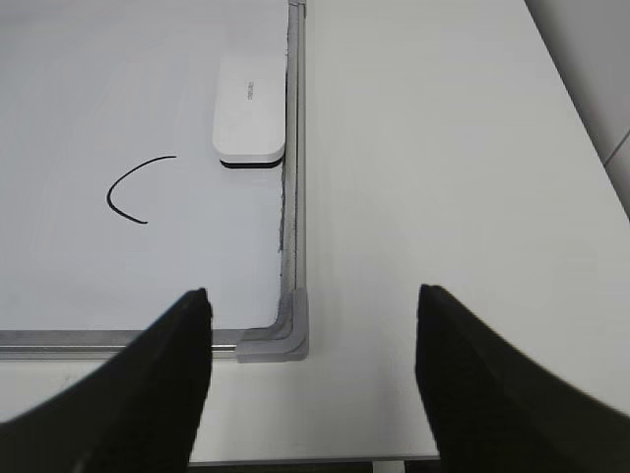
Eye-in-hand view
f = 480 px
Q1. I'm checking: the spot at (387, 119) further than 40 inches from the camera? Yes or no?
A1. no

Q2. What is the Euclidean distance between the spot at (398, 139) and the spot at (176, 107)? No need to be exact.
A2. 8 inches

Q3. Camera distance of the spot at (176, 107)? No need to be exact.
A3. 18 inches

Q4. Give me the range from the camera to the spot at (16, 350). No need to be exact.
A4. 13 inches

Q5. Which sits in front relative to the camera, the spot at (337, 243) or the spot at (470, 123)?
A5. the spot at (337, 243)

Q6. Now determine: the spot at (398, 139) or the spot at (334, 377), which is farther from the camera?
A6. the spot at (398, 139)

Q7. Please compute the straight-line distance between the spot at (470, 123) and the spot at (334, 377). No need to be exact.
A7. 11 inches

